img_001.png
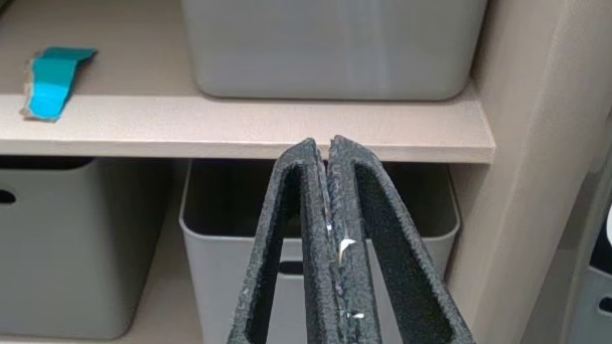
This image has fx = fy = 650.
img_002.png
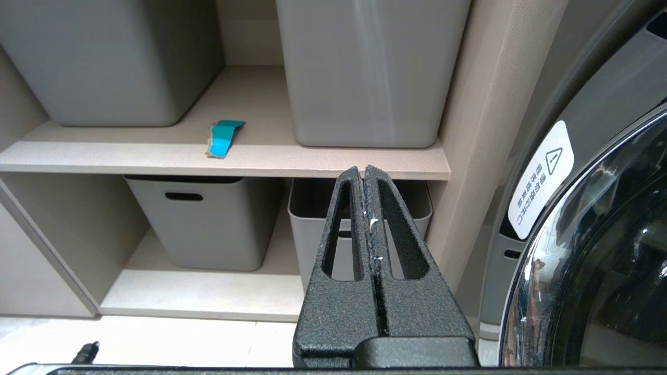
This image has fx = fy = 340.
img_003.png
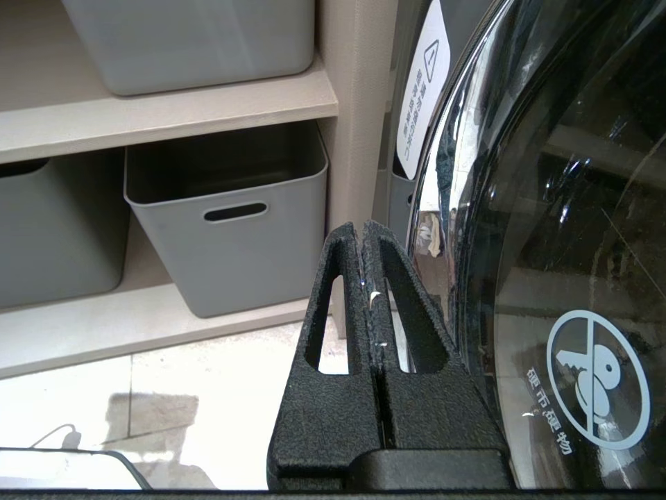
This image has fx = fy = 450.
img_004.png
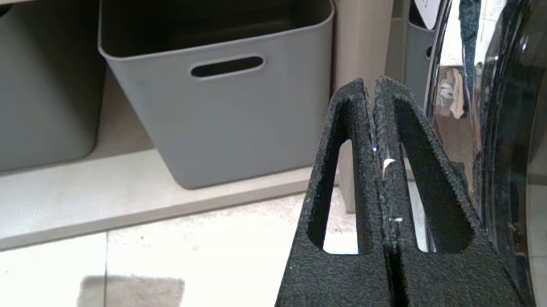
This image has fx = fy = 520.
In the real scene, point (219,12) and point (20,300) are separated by 50.8 centimetres, point to point.
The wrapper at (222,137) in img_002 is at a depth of 55.7 centimetres.
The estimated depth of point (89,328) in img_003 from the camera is 75.4 centimetres.
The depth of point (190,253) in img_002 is 80.2 centimetres.
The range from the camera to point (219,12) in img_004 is 84.1 centimetres.
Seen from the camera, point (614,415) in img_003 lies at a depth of 16.9 centimetres.
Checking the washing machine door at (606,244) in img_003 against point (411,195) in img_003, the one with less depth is the washing machine door at (606,244) in img_003.
